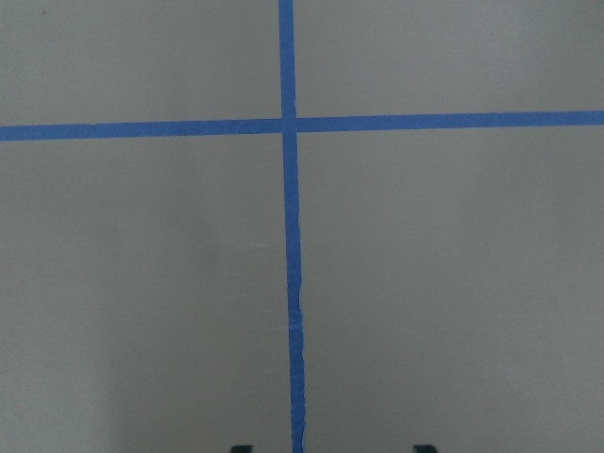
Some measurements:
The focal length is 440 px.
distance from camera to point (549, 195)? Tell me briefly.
30.7 cm, roughly.

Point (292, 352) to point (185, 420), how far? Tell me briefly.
Roughly 8.8 cm.

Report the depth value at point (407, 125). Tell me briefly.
Depth: 30.4 cm.

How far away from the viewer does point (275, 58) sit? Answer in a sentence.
That's 30.1 cm.

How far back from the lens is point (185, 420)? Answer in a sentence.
It's roughly 30.4 cm from the lens.

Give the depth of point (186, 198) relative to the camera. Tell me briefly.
Around 30.2 cm.

